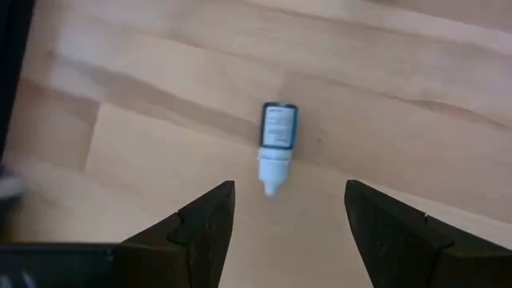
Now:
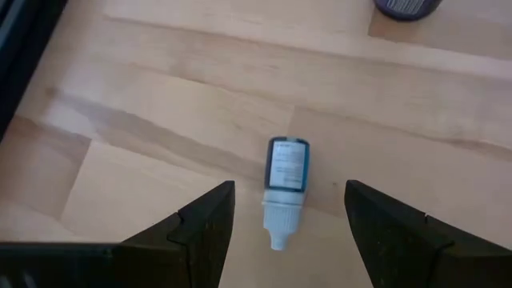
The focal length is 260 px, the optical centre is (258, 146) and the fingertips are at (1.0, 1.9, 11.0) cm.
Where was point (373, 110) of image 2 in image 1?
[355, 74]
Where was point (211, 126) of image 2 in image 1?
[209, 89]
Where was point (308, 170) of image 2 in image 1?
[296, 130]
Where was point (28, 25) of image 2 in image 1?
out of view
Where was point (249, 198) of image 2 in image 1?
[245, 153]
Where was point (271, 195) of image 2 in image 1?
[264, 152]
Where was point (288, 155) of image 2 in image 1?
[279, 119]
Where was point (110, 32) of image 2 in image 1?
out of view
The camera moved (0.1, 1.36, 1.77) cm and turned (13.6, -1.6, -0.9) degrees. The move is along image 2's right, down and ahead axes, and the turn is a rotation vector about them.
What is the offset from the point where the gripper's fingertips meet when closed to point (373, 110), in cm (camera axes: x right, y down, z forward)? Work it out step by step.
In image 1: (355, 74)
Lens distortion: small
Without the rotation = (355, 74) rotated by (-13.6, 1.6, 0.9) degrees = (360, 139)
Disparity in y = 139 − 110 = 29 px
Pixels from centre = 139 − 146 = -7 px
Depth = (focal length × move down − pixels from centre × move ahead) / disparity = (260 × 1.36 − (-7) × 1.77) / 29 = (353.6 − (-12.39)) / 29 = 365.99 / 29 = 12.6 cm
Right of the camera = (x − centre x) × depth / focal length = (373 − 258) × 12.6 / 260 = 5.6 cm
Down from the camera = (y − centre y) × depth / focal length = (110 − 146) × 12.6 / 260 = -1.7 cm
From the fingertips = (right, down, depth) − fingertips = (5.6, -1.7, 12.6) − (1.0, 1.9, 11.0) = (4.6, -3.6, 1.6) cm
If I closed now, would that point be between the fingertips? no
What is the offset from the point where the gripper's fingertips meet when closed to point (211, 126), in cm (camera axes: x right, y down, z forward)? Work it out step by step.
In image 1: (209, 89)
Lens distortion: small
Without the rotation = (209, 89) rotated by (-13.6, 1.6, 0.9) degrees = (218, 151)
Disparity in y = 151 − 126 = 25 px
Pixels from centre = 151 − 146 = 5 px
Depth = (focal length × move down − pixels from centre × move ahead) / disparity = (260 × 1.36 − 5 × 1.77) / 25 = (353.6 − 8.85) / 25 = 344.75 / 25 = 13.8 cm
Right of the camera = (x − centre x) × depth / focal length = (211 − 258) × 13.8 / 260 = -2.5 cm
Down from the camera = (y − centre y) × depth / focal length = (126 − 146) × 13.8 / 260 = -1.1 cm
From the fingertips = (right, down, depth) − fingertips = (-2.5, -1.1, 13.8) − (1.0, 1.9, 11.0) = (-3.5, -3.0, 2.8) cm
If I closed now, would that point be between the fingertips? no
